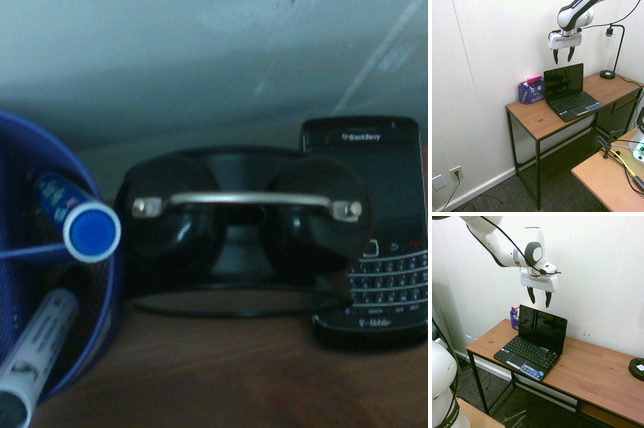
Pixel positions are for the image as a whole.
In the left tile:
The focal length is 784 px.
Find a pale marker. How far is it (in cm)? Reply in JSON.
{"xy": [30, 370], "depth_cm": 25.4}
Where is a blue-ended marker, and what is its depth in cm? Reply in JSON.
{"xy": [92, 232], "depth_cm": 24.4}
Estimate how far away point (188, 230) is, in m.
0.27
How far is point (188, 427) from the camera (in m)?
0.36
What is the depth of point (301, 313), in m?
0.34
